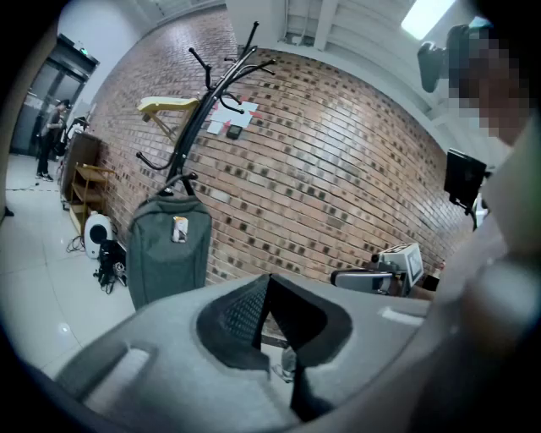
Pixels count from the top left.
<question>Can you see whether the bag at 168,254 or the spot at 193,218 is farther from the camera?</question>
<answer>It's the spot at 193,218.</answer>
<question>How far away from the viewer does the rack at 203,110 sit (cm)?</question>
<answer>35 cm.</answer>
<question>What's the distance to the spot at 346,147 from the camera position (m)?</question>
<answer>The camera is 0.73 m from the spot at 346,147.</answer>
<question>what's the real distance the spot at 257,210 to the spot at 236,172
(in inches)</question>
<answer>Estimated: 11 in.</answer>
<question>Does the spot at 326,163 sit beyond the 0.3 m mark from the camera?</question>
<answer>Yes.</answer>
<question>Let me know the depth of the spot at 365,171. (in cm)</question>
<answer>Roughly 73 cm from the viewpoint.</answer>
